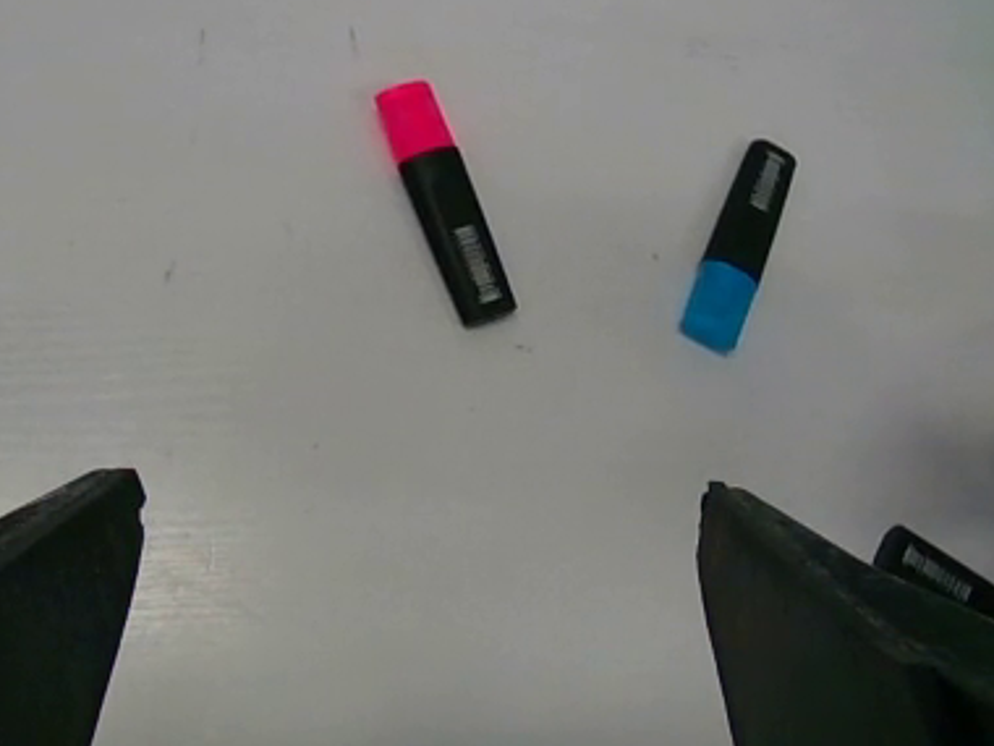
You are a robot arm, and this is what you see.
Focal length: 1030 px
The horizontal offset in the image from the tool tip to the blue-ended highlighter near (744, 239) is 5.1 inches right.
